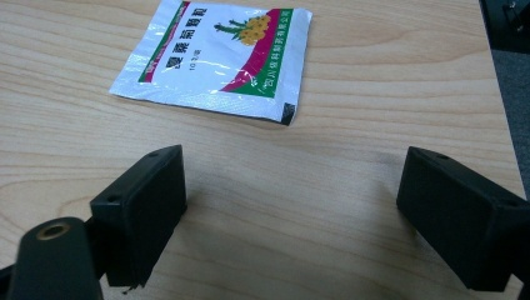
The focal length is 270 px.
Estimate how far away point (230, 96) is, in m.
0.119
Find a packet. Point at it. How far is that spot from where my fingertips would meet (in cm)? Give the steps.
Where the fingertips would meet: at (286, 165), depth ~ 11.2 cm
Packet: at (215, 59), depth ~ 12.7 cm
Forward = object depth - fingertip depth = 12.7 - 11.2 = 1.5 cm
Right of the fingertips ~ -3.2 cm
Down from the fingertips ~ -4.9 cm
Total distance = sqrt(forward**2 + right**2 + down**2) = sqrt(1.5**2 + (-3.2)**2 + (-4.9)**2) = 6.0 cm
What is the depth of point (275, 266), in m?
0.091
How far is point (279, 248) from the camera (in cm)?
9.4
